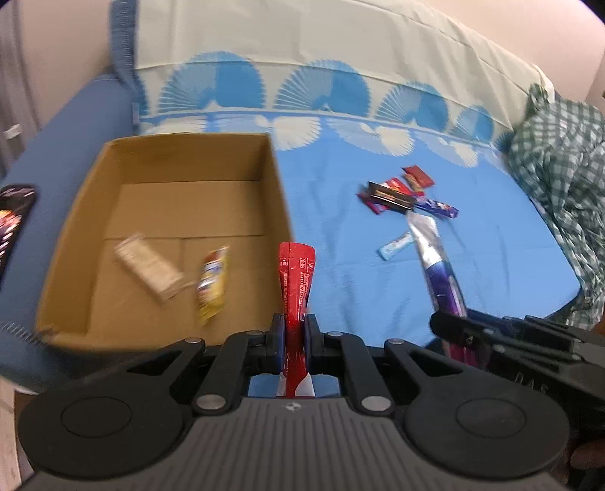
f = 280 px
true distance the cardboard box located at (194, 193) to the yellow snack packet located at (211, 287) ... 20.9 centimeters
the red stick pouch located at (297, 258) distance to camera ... 16.8 centimeters
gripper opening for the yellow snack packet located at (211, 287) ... 3.5 centimeters
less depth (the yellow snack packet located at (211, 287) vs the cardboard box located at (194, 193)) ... The yellow snack packet
